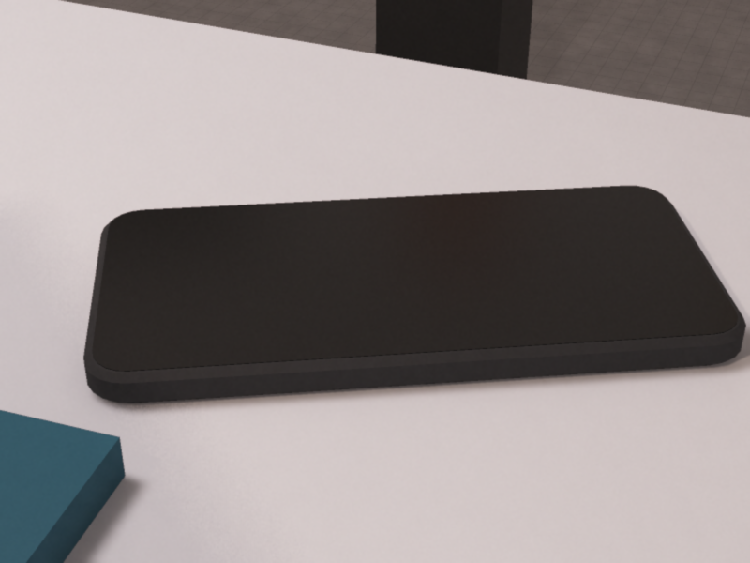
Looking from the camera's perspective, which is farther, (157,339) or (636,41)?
(636,41)

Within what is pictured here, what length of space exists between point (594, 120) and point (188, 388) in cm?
17.0

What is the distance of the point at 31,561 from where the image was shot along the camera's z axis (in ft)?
0.672

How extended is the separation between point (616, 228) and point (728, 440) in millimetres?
70

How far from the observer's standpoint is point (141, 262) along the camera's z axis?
283mm

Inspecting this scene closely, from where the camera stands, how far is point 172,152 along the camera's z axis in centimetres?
34.6

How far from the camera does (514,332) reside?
261 millimetres

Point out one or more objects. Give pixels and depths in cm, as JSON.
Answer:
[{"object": "phone", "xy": [400, 294], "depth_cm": 27.3}]

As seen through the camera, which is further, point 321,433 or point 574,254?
point 574,254

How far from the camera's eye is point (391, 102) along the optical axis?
1.229 ft

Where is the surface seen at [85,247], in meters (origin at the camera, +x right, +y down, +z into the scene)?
(-0.072, -0.009, 0.304)

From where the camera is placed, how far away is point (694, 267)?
28.3 centimetres

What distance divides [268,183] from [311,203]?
0.029 m

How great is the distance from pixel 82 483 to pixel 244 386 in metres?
0.044

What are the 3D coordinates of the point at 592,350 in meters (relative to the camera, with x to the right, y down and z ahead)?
(0.046, 0.015, 0.258)

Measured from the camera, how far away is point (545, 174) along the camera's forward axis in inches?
13.26

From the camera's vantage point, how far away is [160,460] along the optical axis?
23.9 cm

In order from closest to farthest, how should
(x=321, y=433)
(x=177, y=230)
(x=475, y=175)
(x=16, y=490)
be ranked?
(x=16, y=490) → (x=321, y=433) → (x=177, y=230) → (x=475, y=175)
